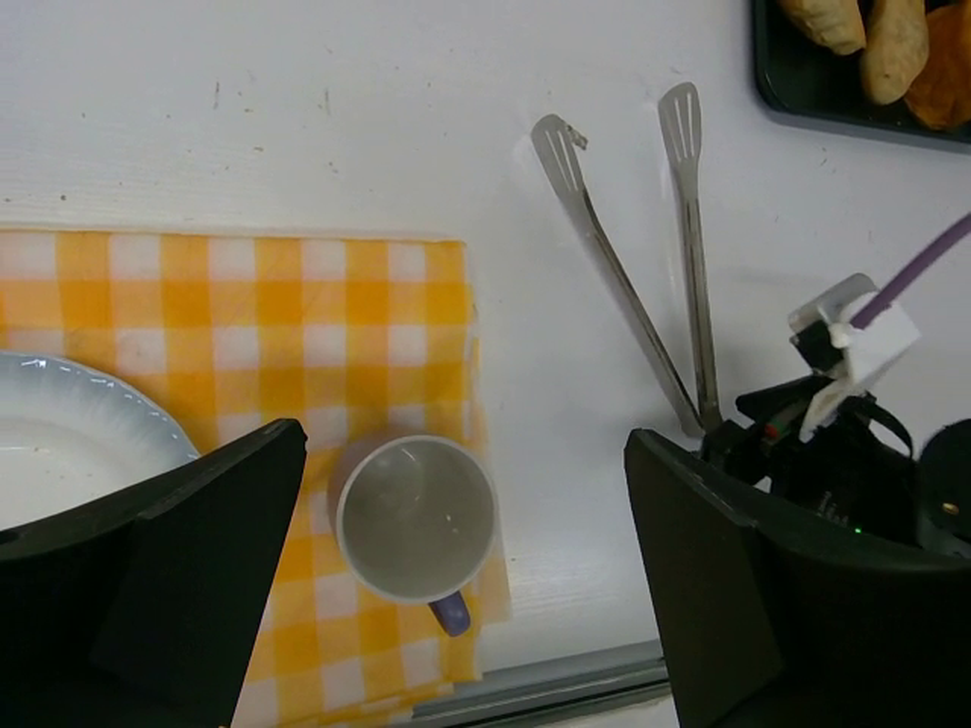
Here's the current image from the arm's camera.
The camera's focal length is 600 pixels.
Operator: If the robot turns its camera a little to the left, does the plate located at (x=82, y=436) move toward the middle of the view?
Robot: yes
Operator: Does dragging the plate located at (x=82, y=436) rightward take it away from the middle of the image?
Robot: no
